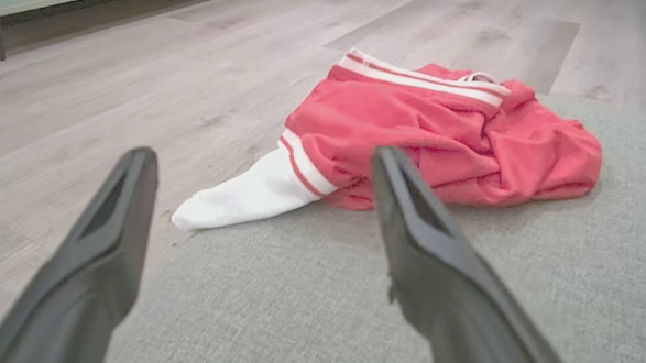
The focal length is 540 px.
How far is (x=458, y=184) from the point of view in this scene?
0.319 m

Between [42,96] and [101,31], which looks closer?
[42,96]

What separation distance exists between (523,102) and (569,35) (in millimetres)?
1934

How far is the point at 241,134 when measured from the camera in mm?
1243

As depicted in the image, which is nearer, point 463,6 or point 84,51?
point 84,51

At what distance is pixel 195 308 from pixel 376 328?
0.091 meters

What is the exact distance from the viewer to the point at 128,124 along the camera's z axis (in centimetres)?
126.1

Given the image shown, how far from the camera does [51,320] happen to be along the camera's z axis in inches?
2.56

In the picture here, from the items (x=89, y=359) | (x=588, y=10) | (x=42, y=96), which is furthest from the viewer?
(x=588, y=10)

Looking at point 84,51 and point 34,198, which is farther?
point 84,51

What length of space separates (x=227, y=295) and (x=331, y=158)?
0.100 metres

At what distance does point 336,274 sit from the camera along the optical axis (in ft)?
0.956

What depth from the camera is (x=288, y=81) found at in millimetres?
1548

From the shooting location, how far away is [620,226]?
0.326 metres

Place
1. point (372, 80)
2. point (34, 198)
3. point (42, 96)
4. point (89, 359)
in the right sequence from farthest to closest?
point (42, 96) > point (34, 198) > point (372, 80) > point (89, 359)

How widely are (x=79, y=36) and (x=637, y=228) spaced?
1.935m

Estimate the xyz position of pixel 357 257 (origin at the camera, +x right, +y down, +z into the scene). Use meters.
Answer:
(0.018, 0.041, 0.302)

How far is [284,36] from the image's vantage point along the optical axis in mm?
1951

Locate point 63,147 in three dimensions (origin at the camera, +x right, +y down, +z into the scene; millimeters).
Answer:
(-575, -72, 1136)

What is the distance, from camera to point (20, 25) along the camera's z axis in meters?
1.929

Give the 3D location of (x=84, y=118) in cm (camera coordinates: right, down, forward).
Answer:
(-59.5, -15.6, 128.0)

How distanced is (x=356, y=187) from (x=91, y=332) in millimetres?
274

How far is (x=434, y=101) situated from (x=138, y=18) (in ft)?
6.607
